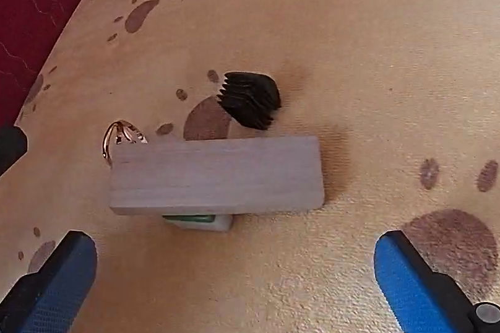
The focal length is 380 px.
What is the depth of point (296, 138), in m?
0.16
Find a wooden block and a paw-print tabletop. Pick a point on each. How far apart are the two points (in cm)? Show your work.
Wooden block: at (217, 174), depth ≈ 15.5 cm
Paw-print tabletop: at (452, 77), depth ≈ 15.5 cm
Gap in the image plane ≈ 11.6 cm
Depth gap = 15.5 − 15.5 = 0.0 cm
Distance = √(gap in the image plane² + depth gap²) = √(11.6² + 0.0²) = 11.6 cm
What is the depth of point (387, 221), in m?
0.14
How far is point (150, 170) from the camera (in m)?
0.16
